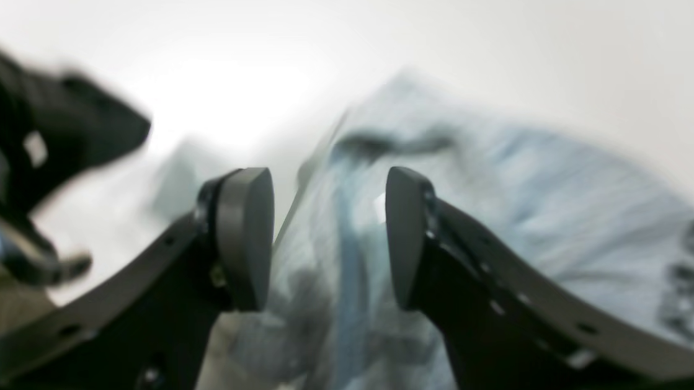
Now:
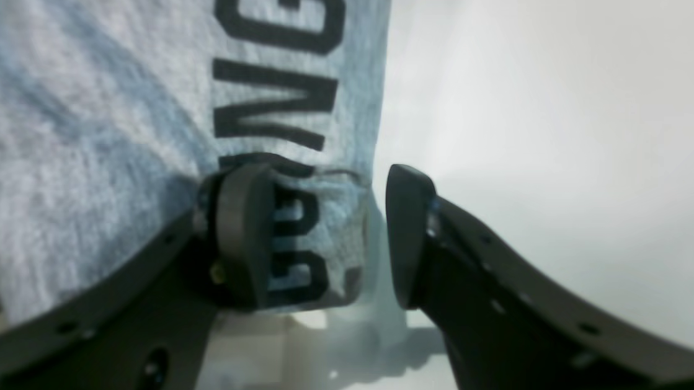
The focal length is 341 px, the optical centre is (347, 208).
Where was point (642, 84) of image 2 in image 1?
out of view
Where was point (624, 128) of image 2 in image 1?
out of view
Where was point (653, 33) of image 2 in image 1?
out of view
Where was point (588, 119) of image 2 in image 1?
out of view
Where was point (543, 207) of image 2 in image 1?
out of view
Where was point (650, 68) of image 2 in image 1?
out of view
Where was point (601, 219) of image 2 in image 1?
out of view
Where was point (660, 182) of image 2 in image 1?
out of view
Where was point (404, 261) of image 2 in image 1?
on the gripper
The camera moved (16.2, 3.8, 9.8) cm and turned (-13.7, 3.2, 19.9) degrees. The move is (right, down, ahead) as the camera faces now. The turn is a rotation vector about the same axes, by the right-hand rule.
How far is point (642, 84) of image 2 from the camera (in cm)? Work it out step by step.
In image 1: out of view, so can't triangulate
Depth by eye ≈ 12.1 cm
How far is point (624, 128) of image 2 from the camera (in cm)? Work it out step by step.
In image 1: out of view, so can't triangulate
Depth by eye ≈ 12.4 cm
